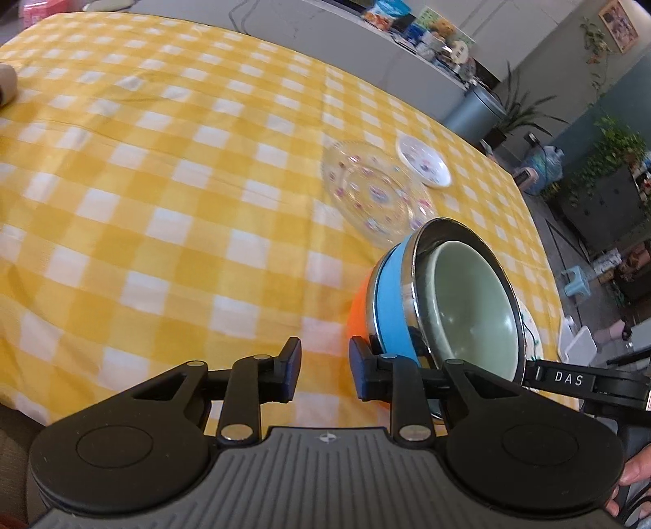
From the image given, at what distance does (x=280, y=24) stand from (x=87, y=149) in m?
1.544

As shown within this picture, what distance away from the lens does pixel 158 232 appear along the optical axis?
19.4 cm

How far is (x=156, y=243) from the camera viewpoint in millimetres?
189

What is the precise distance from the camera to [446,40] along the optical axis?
131.0 centimetres

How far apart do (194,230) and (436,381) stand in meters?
0.191

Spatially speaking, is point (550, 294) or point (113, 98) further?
point (550, 294)

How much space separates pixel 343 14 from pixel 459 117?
883mm

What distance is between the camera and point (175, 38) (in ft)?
1.031

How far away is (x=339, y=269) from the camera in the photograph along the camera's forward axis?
0.253 meters

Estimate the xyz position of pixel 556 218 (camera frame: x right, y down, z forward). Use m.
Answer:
(2.141, -0.500, 2.193)

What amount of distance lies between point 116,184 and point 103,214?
3.0cm

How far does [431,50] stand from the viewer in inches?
52.96

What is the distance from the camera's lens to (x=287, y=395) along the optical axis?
0.095 meters

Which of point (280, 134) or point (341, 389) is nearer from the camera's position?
point (341, 389)

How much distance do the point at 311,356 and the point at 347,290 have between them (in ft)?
0.213

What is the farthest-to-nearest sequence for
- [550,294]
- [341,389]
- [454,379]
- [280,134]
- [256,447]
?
[550,294] → [280,134] → [341,389] → [454,379] → [256,447]

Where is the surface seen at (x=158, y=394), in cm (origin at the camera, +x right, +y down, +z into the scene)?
(-4.9, 3.6, 7.3)

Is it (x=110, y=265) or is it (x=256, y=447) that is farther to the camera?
(x=110, y=265)

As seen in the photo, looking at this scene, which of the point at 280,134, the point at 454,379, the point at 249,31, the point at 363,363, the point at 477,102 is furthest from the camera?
the point at 477,102

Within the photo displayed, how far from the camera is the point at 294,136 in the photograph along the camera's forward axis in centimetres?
30.8

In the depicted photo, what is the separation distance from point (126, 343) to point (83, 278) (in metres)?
0.054

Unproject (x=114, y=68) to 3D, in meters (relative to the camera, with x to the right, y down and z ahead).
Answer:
(-0.258, -0.248, 0.238)

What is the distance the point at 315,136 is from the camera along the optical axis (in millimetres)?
324
